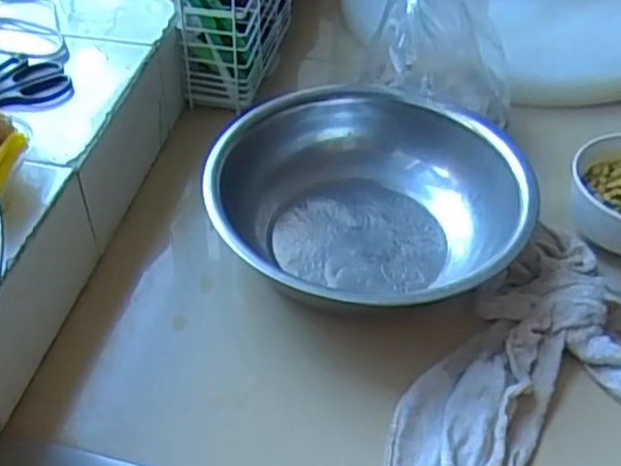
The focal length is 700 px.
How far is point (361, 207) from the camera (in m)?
0.61
